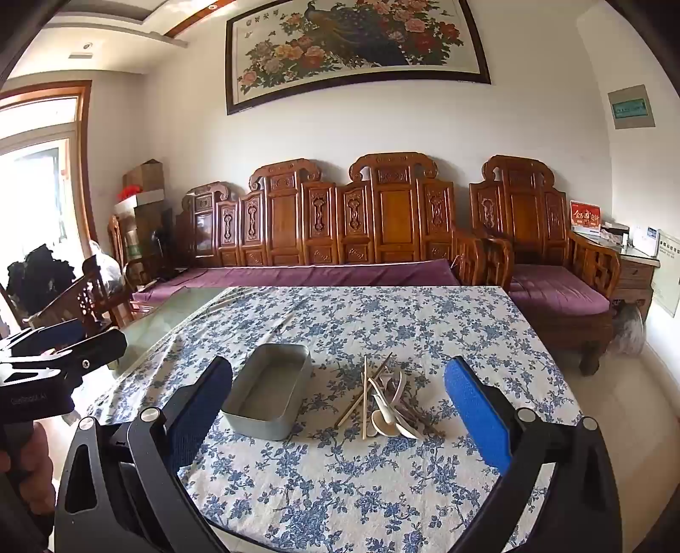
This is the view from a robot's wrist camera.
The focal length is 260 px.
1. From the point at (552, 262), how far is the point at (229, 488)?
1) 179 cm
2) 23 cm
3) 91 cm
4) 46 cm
1
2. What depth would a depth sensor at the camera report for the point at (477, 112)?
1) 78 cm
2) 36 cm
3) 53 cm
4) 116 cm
4
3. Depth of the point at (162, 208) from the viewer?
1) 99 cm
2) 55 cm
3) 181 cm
3
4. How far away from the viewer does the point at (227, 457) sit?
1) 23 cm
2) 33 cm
2
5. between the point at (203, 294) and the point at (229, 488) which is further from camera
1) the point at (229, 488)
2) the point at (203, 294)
2
